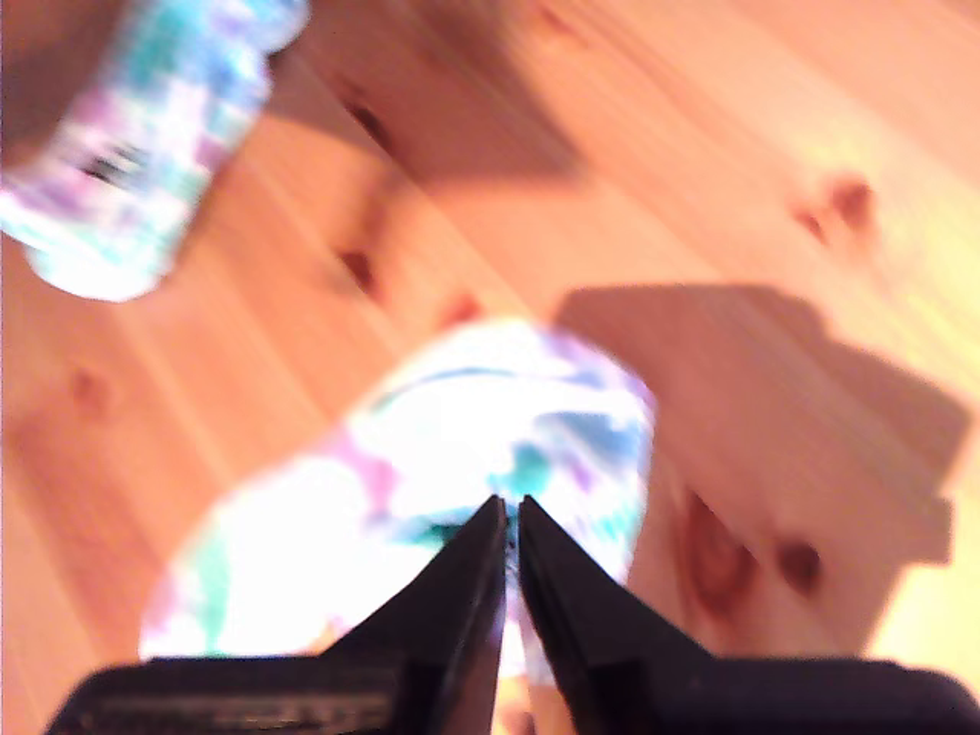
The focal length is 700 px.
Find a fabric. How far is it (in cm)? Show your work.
Location: (509, 409)
Opposite edges: (199, 530), (652, 429)
Span in the image = √((652 - 199)² + (530 - 429)²) = 464 px
Physical span ≈ 17.1 cm
Distance = focal length · physical span / span in the image = 700 · 17.1 / 464 = 25.8 cm
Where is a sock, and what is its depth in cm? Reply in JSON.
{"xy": [100, 210], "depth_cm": 32.1}
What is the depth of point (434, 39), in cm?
31.7
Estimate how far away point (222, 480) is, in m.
0.301
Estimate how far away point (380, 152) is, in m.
0.312
